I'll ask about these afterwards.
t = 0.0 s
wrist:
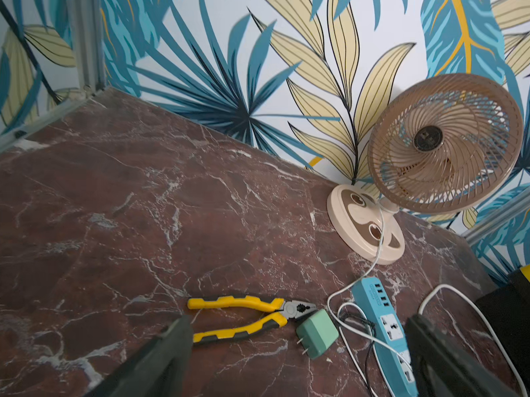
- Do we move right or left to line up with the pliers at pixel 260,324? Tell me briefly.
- Pretty sure it's left.
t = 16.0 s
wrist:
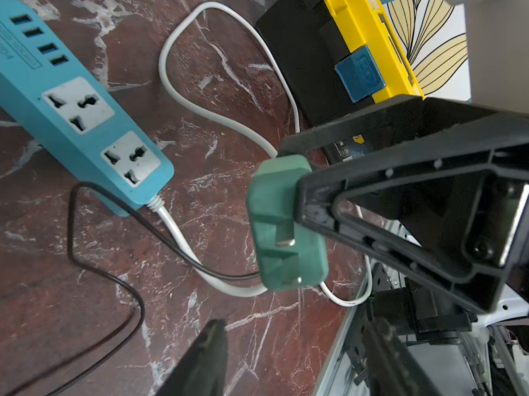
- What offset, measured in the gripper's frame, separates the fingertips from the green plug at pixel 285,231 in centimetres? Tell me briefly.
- Shift 0.4 centimetres left, 2.0 centimetres up and 2.2 centimetres forward.
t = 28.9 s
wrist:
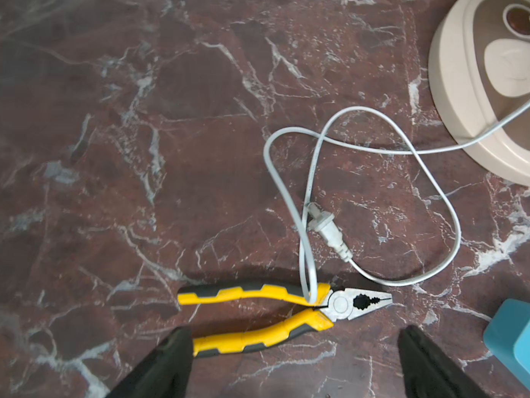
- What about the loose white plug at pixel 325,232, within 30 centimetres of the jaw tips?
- Yes.
